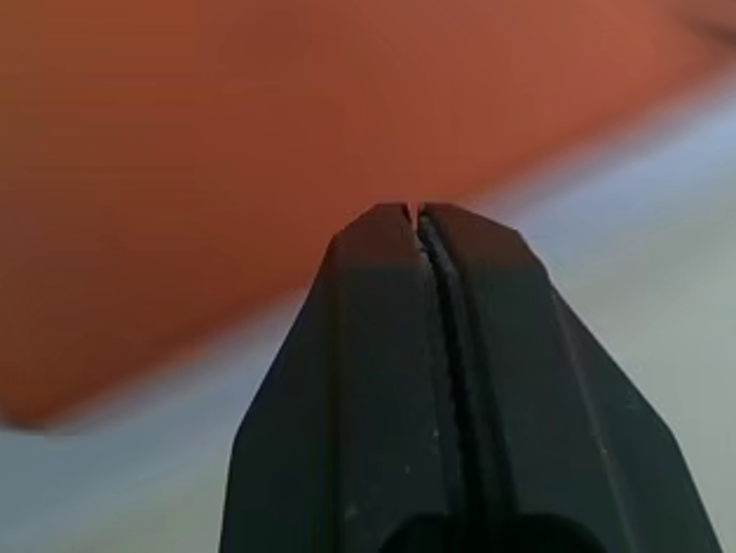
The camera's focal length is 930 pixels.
### What's the camera depth reading for the spot at pixel 697,542?
1) 6 cm
2) 12 cm
1

### Is the spot at pixel 376,287 in excess of 11 cm from the lens?
1) No
2) Yes
1

### Where along the depth axis is the spot at pixel 446,294, counting from the camera?
1) 25 cm
2) 14 cm
3) 8 cm
3

### Depth of the spot at pixel 500,326 from the viewer?
1) 33 cm
2) 3 cm
3) 7 cm
4) 15 cm
3

### how far the spot at pixel 294,488 from the spot at pixel 376,287
Answer in centimetres.
2 cm

### Where along the depth axis is the spot at pixel 697,502, counting from the camera?
1) 7 cm
2) 10 cm
1

